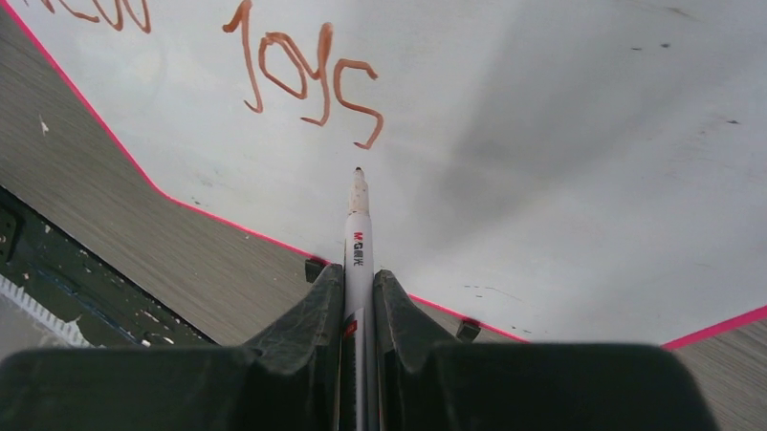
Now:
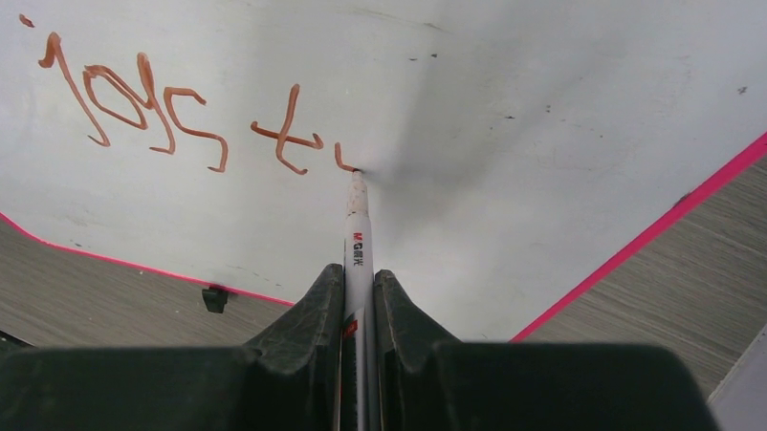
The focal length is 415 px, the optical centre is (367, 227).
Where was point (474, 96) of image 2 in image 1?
[697, 94]
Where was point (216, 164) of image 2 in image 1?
[364, 140]
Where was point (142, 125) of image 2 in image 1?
[302, 95]
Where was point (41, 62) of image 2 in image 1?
[225, 27]
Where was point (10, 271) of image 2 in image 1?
[133, 220]
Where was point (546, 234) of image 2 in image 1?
[721, 256]
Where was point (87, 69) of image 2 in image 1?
[267, 35]
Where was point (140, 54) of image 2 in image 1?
[326, 24]
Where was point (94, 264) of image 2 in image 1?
[205, 223]
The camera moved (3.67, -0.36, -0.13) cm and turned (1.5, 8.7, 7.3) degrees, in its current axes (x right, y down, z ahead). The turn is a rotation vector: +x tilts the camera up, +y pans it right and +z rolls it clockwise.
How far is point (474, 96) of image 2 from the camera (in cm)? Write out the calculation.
Match in image 1: (697, 94)
Lens distortion: small
Corrected for the turn = (697, 94) rotated by (-1.5, -8.7, -7.3) degrees = (586, 85)
Parallax in x = 586 - 474 = 112 px
Pixels from centre = 586 - 367 = 219 px
Depth = (focal length * move right - pixels from centre * move ahead) / parallax = (415 * 3.67 - 219 * (-0.13)) / 112 = (1523.05 - (-28.47)) / 112 = 1551.52 / 112 = 13.9 cm
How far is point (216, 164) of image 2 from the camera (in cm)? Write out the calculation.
Match in image 1: (364, 140)
Lens distortion: small
Corrected for the turn = (364, 140) rotated by (-1.5, -8.7, -7.3) degrees = (290, 155)
Parallax in x = 290 - 216 = 74 px
Pixels from centre = 290 - 367 = -77 px
Depth = (focal length * move right - pixels from centre * move ahead) / parallax = (415 * 3.67 - (-77) * (-0.13)) / 74 = (1523.05 - 10.01) / 74 = 1513.04 / 74 = 20.4 cm
